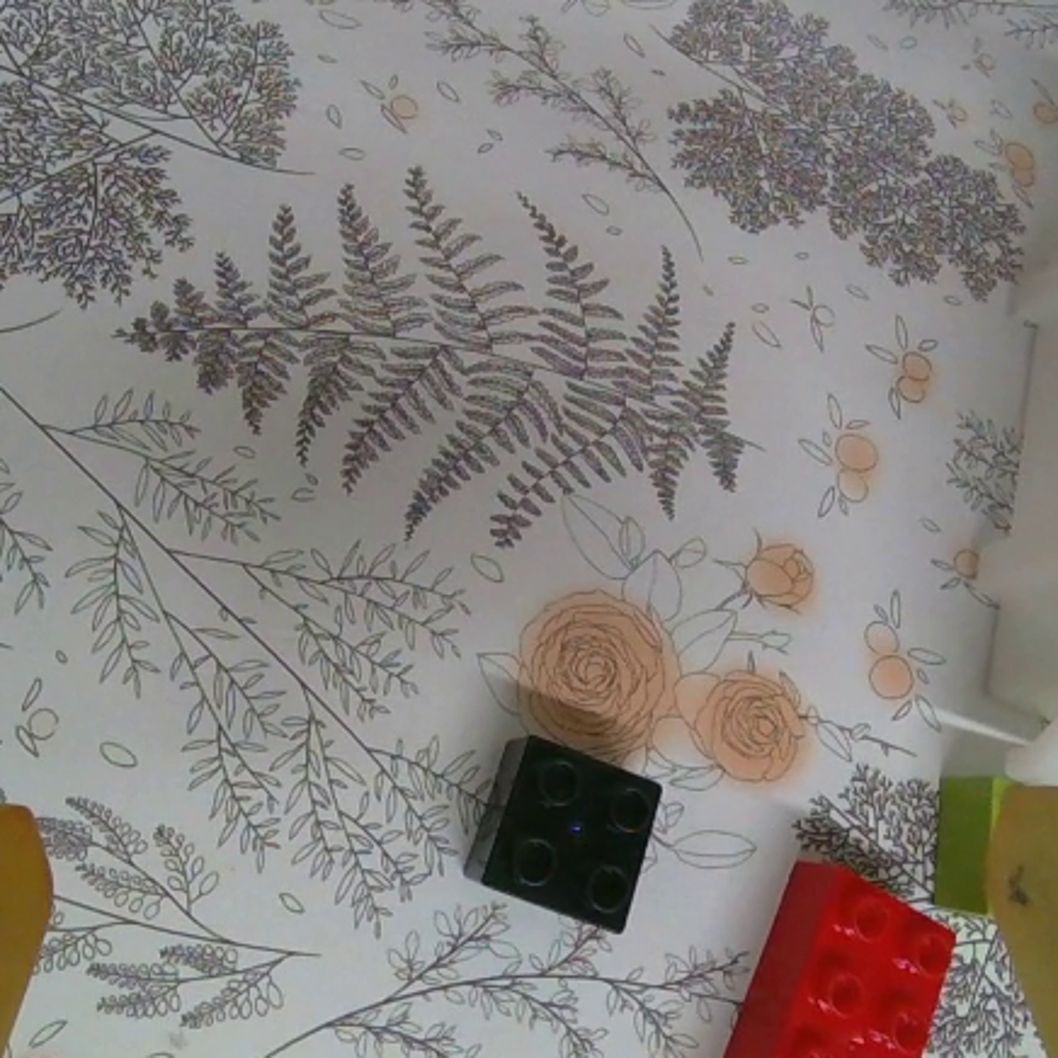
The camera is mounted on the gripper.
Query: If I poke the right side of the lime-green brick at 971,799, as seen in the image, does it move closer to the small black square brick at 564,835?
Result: yes
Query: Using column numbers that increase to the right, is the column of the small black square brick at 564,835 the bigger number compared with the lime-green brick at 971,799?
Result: no
